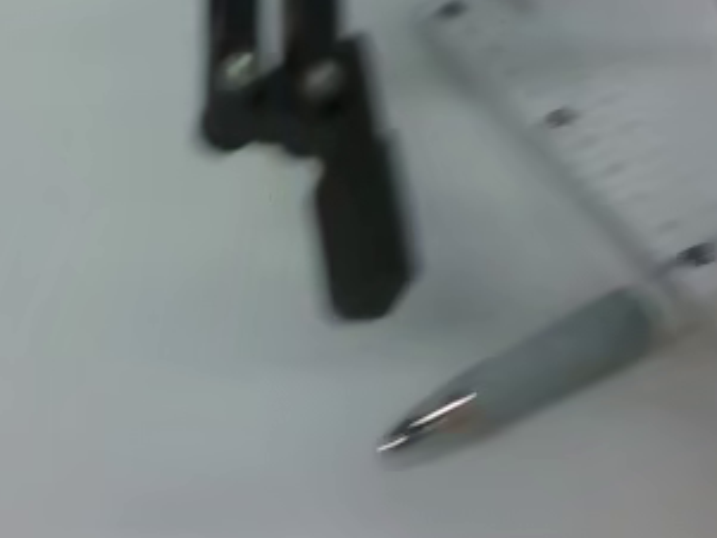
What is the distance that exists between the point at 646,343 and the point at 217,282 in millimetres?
85

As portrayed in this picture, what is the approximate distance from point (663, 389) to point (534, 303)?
0.030 m

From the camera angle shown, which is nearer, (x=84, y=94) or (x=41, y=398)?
(x=41, y=398)

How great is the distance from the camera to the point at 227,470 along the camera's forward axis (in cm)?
26.3

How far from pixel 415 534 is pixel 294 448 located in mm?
28

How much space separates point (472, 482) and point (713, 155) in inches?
3.70

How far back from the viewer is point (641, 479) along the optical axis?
260 mm

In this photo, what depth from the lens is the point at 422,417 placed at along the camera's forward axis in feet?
0.853

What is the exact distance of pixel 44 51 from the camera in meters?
0.340

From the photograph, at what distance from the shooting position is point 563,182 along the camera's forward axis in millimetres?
306

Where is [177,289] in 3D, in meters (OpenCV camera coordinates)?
(-0.037, 0.004, 0.291)

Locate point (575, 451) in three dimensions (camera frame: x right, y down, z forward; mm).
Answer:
(38, 32, 264)

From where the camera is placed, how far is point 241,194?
1.009 ft

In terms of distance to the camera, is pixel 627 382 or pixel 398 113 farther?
pixel 398 113

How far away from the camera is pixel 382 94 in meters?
0.326

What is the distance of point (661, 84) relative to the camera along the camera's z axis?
0.325 m

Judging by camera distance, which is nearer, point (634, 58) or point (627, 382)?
point (627, 382)

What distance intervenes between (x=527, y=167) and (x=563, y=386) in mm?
60

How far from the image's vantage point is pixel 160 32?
1.126ft

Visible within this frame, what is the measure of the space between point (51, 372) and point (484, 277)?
8.7cm

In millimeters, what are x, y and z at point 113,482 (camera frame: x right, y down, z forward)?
(-44, 38, 262)
